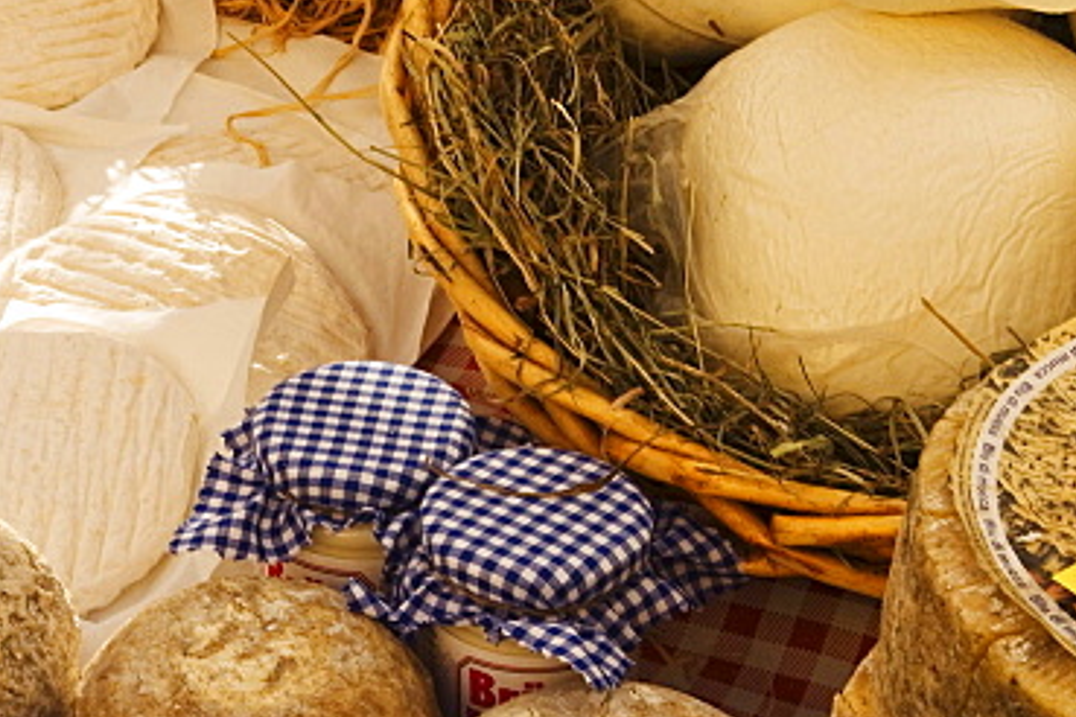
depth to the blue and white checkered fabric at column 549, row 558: 1.059 metres
